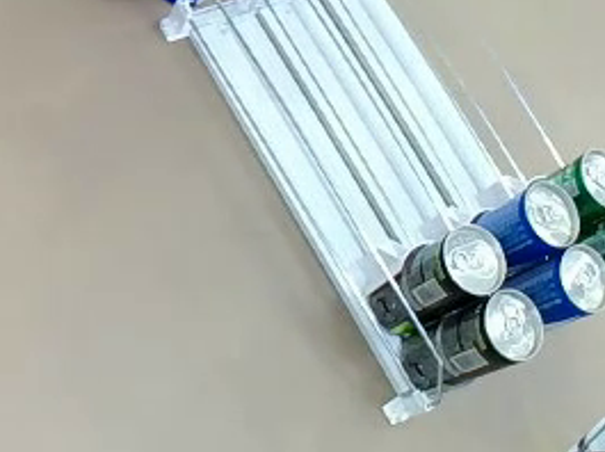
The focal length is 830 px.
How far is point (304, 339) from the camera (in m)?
0.631
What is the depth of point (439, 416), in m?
0.658
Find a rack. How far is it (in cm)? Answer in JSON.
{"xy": [380, 151], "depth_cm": 70.9}
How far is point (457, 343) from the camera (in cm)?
57.3
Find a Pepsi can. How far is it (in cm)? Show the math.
Pixel: (567, 288)
Opposite edges: (549, 260), (576, 315)
Apparent size = √((576 - 549)² + (315 - 260)²) = 61 px
Real size ≈ 4.5 cm
Depth = focal length · real size / apparent size = 830 · 4.5 / 61 = 61.2 cm
